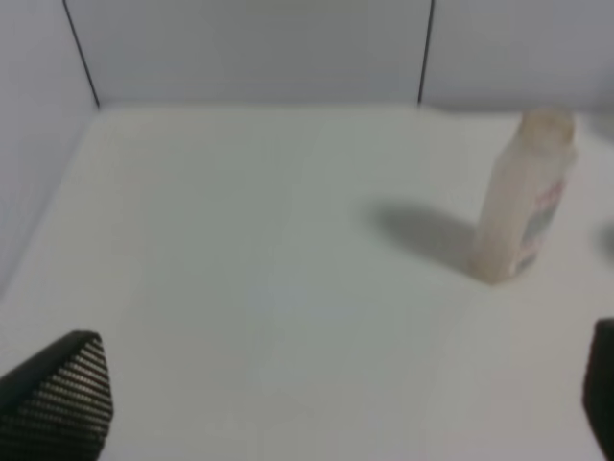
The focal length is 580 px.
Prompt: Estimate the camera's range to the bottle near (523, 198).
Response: The bottle near (523, 198) sits about 447 mm away.

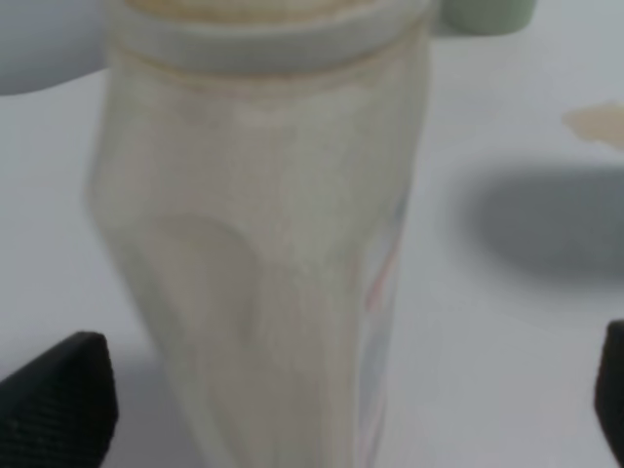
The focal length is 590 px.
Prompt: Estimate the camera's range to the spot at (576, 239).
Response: The spot at (576, 239) sits about 229 mm away.

